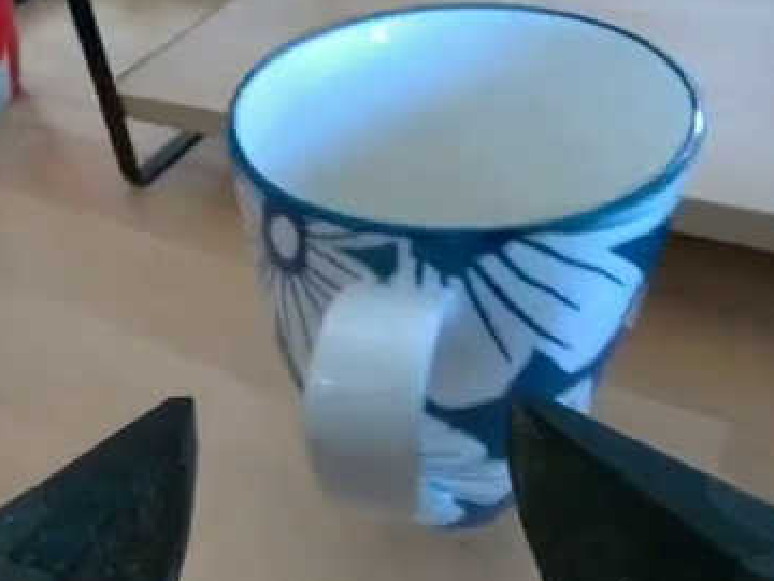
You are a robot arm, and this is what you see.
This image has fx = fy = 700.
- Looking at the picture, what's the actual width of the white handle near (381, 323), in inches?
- 0.7 inches
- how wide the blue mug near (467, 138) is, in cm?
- 7.4 centimetres
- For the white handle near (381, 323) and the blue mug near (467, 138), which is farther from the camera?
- The blue mug
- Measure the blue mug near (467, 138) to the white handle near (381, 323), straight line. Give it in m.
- 0.063 metres
